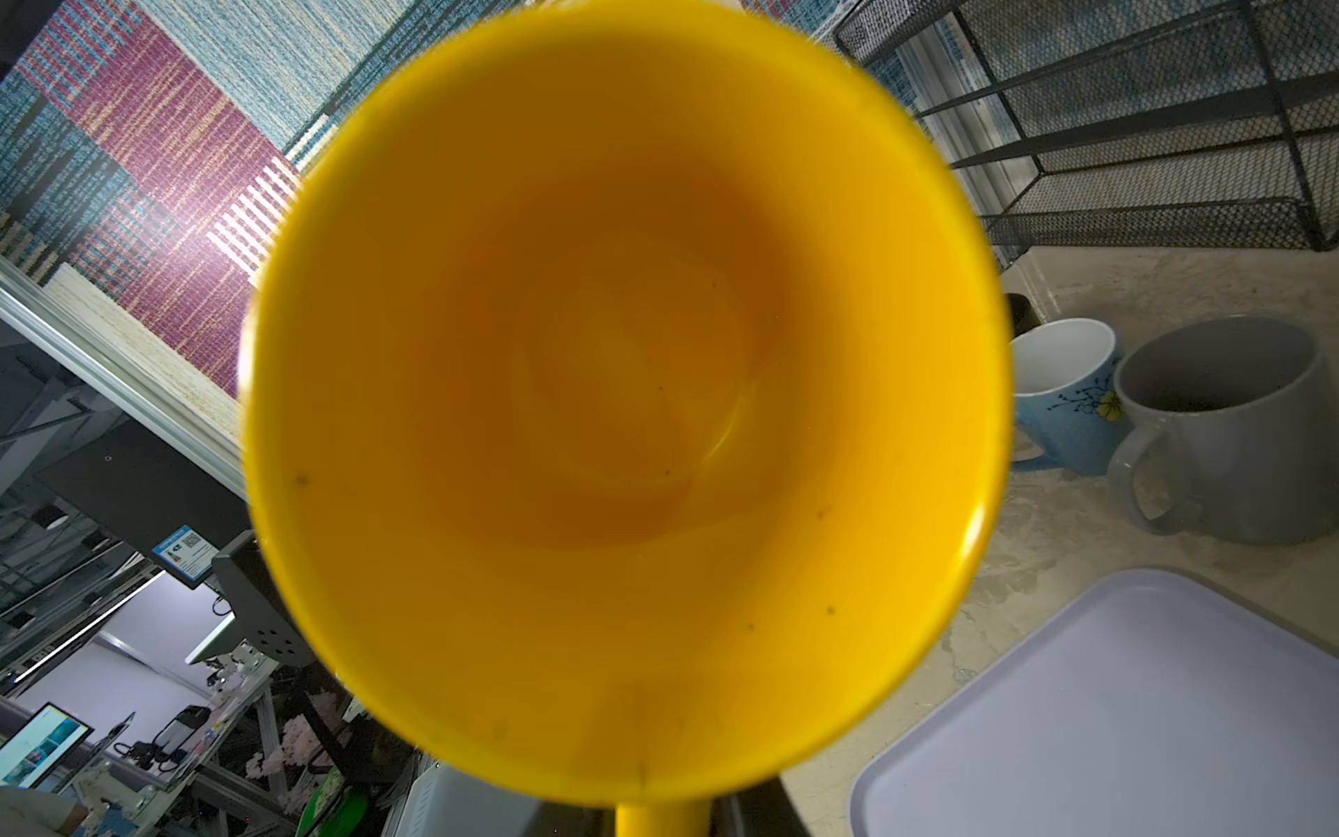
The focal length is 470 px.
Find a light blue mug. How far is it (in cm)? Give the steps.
Location: (1067, 356)
Edge pixels: (1071, 319), (1071, 469)
Span in pixels = 469 − 319 = 150 px
Physical span ≈ 11.4 cm
Distance = focal length × physical span ÷ span in pixels = 470 × 11.4 ÷ 150 = 35.7 cm
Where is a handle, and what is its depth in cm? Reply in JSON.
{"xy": [1178, 518], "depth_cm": 30.0}
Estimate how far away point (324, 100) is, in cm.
55.1
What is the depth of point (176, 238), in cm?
56.8
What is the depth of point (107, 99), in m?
0.522
